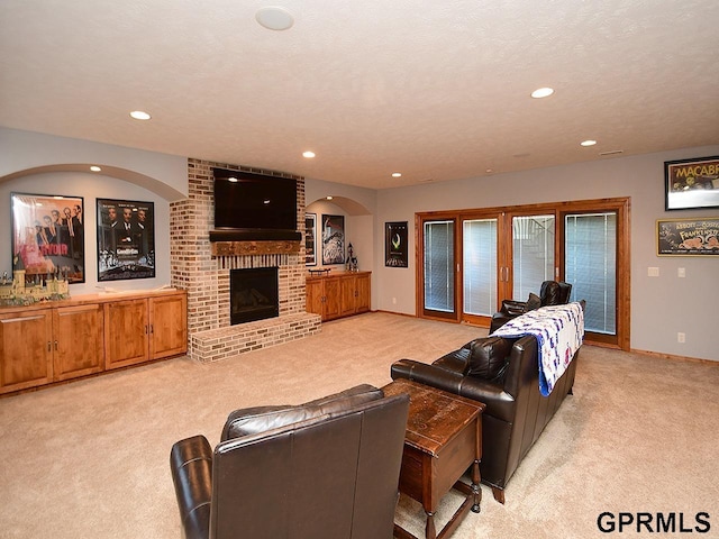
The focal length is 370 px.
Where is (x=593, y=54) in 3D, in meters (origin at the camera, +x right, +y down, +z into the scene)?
(1.40, -1.29, 2.25)

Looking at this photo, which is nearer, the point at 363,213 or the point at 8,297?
the point at 8,297

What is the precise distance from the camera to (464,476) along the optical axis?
2.32m

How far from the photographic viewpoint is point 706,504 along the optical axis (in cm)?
211

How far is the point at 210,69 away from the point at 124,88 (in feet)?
2.53

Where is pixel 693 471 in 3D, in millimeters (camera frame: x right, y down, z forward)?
(2143, 1293, 2404)

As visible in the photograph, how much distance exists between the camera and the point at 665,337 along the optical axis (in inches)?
189

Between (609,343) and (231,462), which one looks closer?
(231,462)

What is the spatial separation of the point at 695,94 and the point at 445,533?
357 centimetres

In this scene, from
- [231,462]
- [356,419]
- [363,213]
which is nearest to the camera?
[231,462]

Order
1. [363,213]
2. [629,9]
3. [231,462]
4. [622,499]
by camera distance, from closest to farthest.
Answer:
[231,462], [629,9], [622,499], [363,213]

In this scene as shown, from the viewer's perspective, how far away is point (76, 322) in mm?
4066

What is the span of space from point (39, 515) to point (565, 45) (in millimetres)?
3957

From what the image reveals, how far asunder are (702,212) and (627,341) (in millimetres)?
1826

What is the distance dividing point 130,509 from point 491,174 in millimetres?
6051

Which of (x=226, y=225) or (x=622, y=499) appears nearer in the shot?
(x=622, y=499)

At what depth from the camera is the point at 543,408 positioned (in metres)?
2.66

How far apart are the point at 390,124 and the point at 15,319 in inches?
162

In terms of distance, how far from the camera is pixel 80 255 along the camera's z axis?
4508 mm

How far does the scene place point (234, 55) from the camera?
7.33 feet

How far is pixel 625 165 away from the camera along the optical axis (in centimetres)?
498

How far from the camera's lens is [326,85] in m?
2.66

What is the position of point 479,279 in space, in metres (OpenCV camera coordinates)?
(2.10, 0.17, 6.57)
